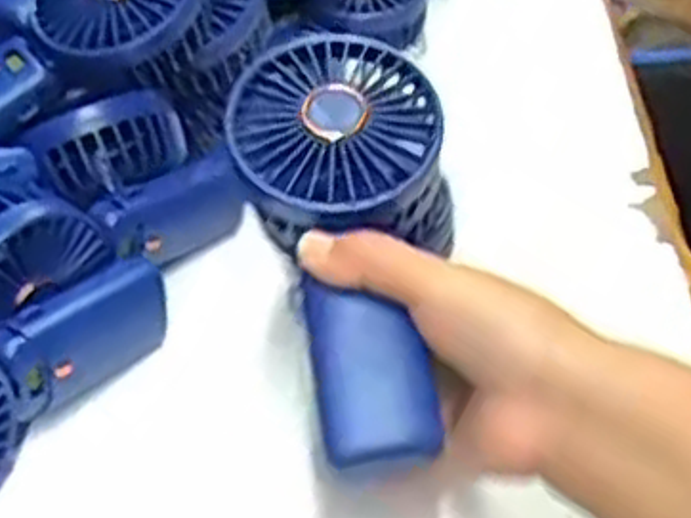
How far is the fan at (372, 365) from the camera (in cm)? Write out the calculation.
Endpoints: (298, 35), (434, 457)
Actual size ~ 17.4 cm
Size in the image = sqrt((434 - 298)**2 + (457 - 35)**2) = 443 px
Focal length ~ 1190 px
Distance from the camera = focal length * actual size / size in the image = 1190 * 17.4 / 443 = 46.7 cm
